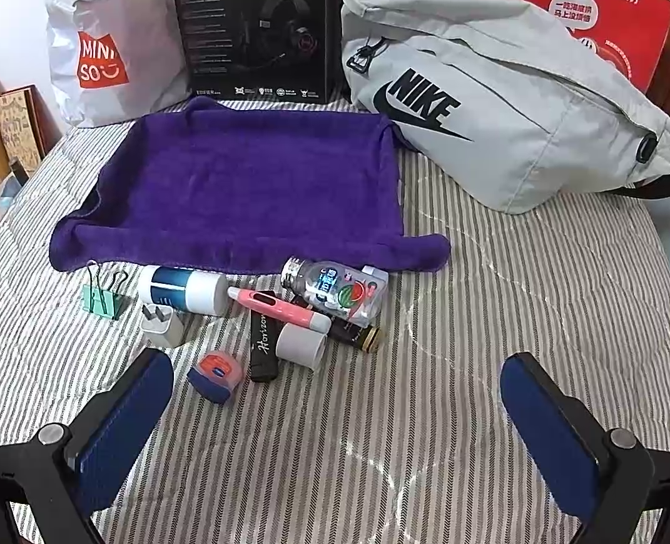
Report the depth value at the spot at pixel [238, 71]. Close to 0.477 m.
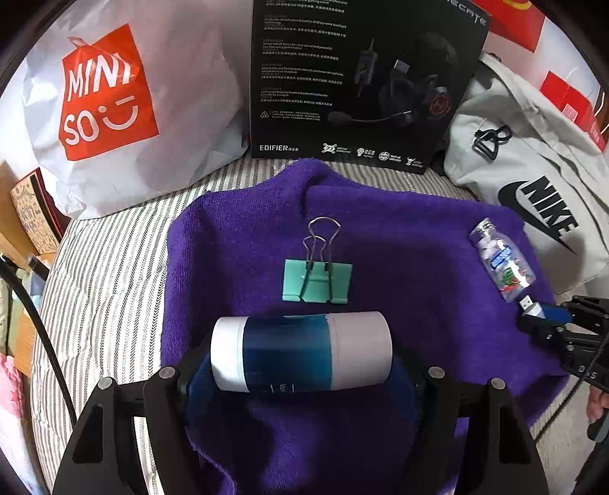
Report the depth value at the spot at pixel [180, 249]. Close to 0.125 m.
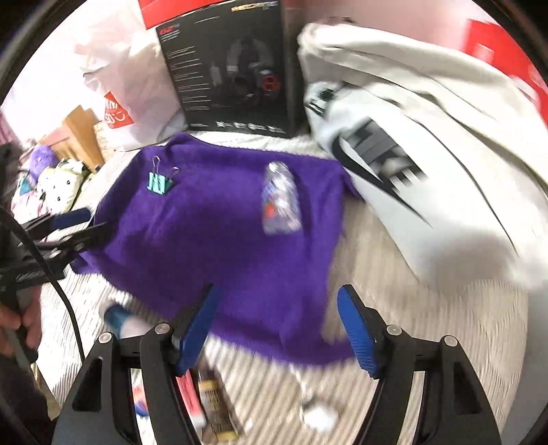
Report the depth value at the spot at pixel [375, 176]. Close to 0.184 m.
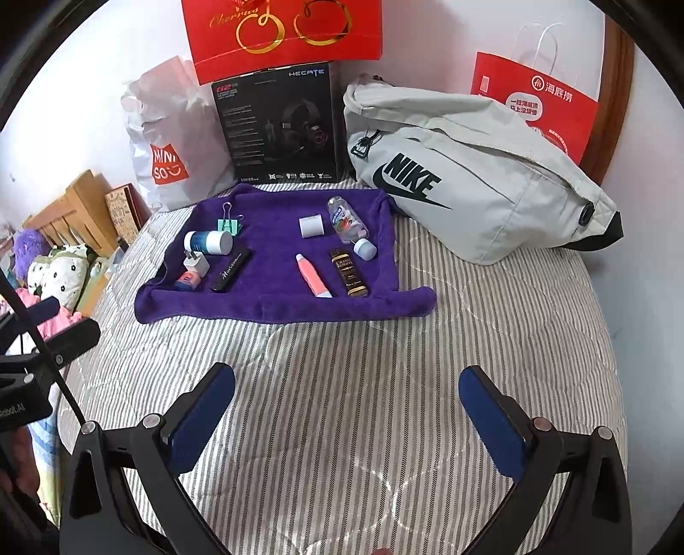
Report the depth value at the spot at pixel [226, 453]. Close to 0.208 m.
